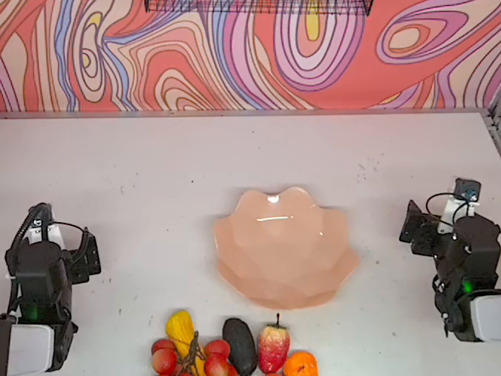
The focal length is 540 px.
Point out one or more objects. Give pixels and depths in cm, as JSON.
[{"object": "red fake strawberry", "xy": [274, 341], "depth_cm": 85.3}, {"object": "small orange tangerine", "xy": [300, 367], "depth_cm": 83.2}, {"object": "dark fake avocado", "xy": [243, 352], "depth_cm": 84.5}, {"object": "yellow fake mango", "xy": [180, 326], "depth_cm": 87.1}, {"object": "pink petal fruit bowl", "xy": [288, 250], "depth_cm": 101.0}]
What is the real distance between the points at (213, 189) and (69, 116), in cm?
41.1
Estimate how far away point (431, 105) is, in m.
1.279
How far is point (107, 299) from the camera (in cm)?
97.3
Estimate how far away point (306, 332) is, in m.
0.914
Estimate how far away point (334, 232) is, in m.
1.019
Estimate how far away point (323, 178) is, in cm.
113.0
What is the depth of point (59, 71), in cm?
118.9
